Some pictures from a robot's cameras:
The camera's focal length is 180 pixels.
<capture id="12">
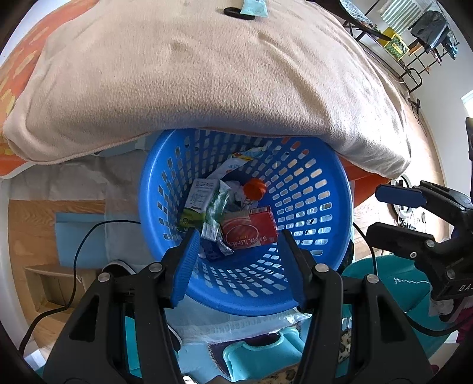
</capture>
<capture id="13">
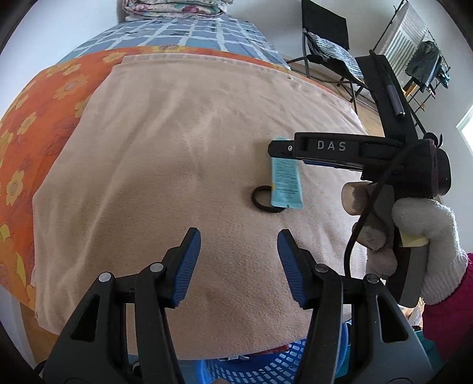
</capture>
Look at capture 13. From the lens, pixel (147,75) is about 26 cm away.
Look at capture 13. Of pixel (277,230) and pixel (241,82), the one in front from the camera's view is pixel (277,230).
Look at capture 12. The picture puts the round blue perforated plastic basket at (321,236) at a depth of 23 cm.
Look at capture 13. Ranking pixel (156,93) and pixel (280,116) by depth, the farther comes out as pixel (280,116).
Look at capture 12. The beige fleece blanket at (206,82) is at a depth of 13 cm.
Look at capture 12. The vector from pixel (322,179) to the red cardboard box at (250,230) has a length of 16 cm.
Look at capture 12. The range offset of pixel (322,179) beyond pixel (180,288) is 18 cm.
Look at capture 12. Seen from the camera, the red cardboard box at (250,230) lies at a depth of 34 cm.
